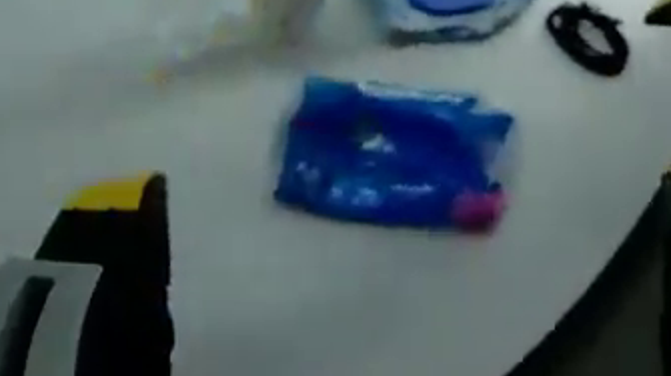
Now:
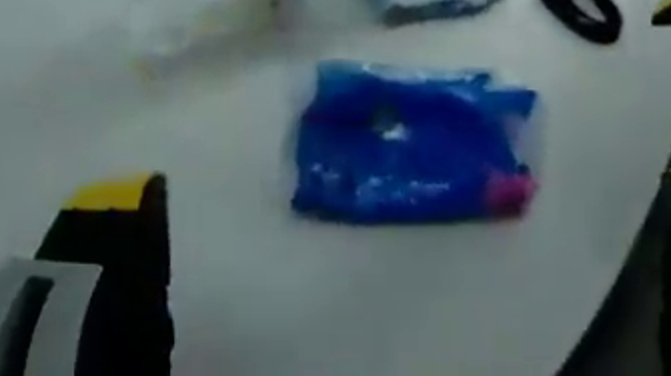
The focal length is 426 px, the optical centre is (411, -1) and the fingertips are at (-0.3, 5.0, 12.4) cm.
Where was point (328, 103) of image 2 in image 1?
[313, 114]
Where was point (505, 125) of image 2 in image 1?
[482, 146]
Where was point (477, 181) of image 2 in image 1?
[446, 196]
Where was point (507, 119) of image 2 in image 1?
[484, 140]
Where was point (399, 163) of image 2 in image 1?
[379, 173]
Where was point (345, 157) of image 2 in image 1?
[328, 162]
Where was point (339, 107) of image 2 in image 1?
[323, 118]
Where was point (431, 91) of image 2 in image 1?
[411, 109]
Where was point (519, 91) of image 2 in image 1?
[499, 115]
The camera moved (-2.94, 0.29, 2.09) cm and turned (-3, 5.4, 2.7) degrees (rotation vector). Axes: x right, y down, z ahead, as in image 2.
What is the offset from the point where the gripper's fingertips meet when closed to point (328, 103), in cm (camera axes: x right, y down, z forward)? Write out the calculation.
Same point in image 1: (313, 114)
Lens distortion: small
Without the rotation = (313, 114) rotated by (3, -5.4, -2.7) degrees = (276, 98)
Shift in x = 276 − 328 = -52 px
Pixels from centre = 276 − 411 = -135 px
Depth = (focal length × move right − pixels from centre × move ahead) / shift = (426 × (-2.94) − (-135) × 2.09) / (-52) = (-1252.44 − (-282.15)) / (-52) = -970.29 / (-52) = 18.7 cm
Right of the camera ≈ -3.8 cm
Down from the camera ≈ 4.7 cm
From the fingertips = (right, down, depth) − fingertips = (-3.8, 4.7, 18.7) − (-0.3, 5.0, 12.4) = (-3.5, -0.3, 6.3) cm
Between the fingers? no
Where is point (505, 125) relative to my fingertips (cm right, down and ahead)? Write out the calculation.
Same point in image 1: (482, 146)
Lens distortion: small
Without the rotation = (482, 146) rotated by (3, -5.4, -2.7) degrees = (447, 117)
Shift in x = 447 − 505 = -58 px
Pixels from centre = 447 − 411 = 36 px
Depth = (focal length × move right − pixels from centre × move ahead) / shift = (426 × (-2.94) − 36 × 2.09) / (-58) = (-1252.44 − 75.24) / (-58) = -1327.68 / (-58) = 22.9 cm
Right of the camera ≈ 5.3 cm
Down from the camera ≈ 7.1 cm
From the fingertips = (right, down, depth) − fingertips = (5.3, 7.1, 22.9) − (-0.3, 5.0, 12.4) = (5.6, 2.1, 10.5) cm
Between the fingers? no
